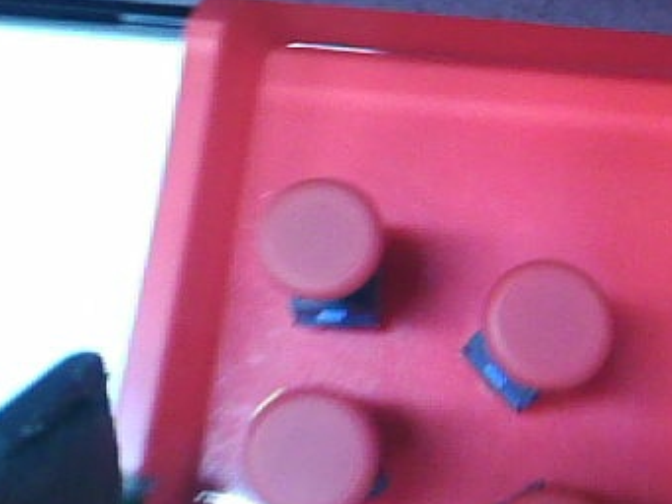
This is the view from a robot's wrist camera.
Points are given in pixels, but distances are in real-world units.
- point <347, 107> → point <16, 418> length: 29 centimetres
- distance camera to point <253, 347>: 36 centimetres
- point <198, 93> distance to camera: 35 centimetres
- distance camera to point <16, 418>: 10 centimetres
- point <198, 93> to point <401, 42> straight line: 8 centimetres
